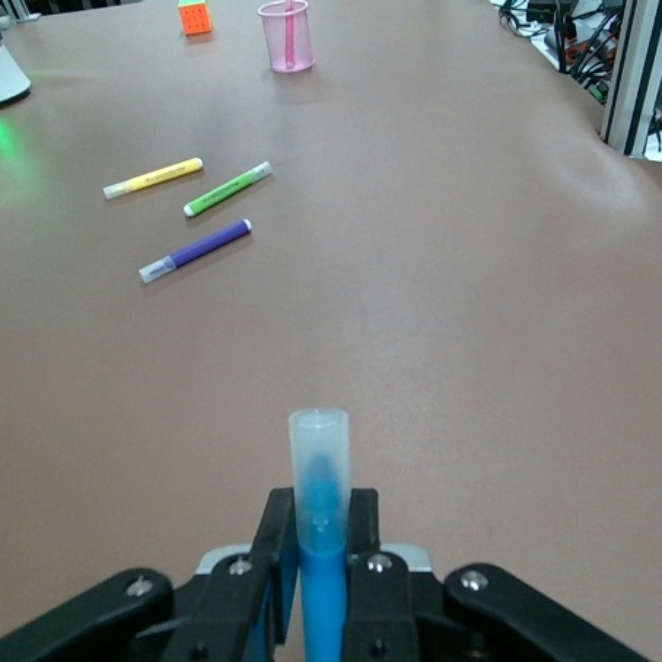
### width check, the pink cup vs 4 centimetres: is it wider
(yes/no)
Yes

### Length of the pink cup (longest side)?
12.3 centimetres

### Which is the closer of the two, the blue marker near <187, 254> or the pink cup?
The blue marker

